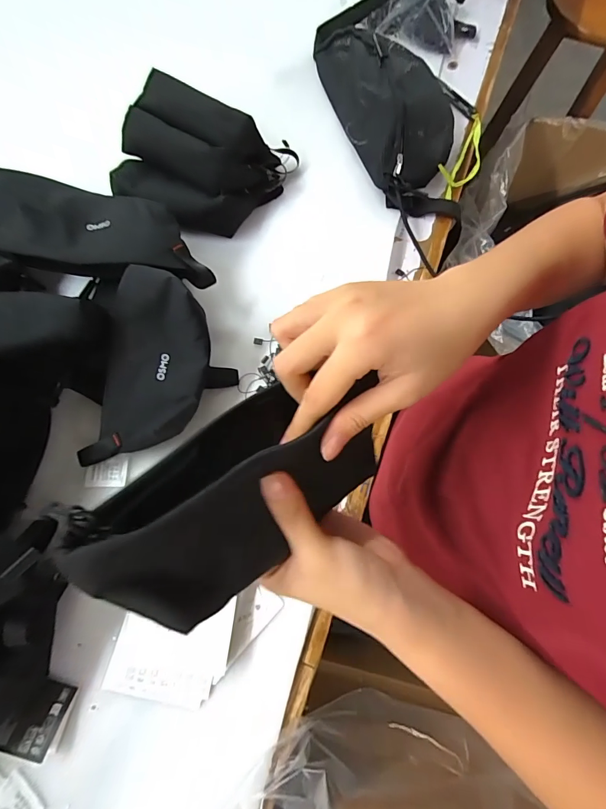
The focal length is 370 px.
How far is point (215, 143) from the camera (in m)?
0.440
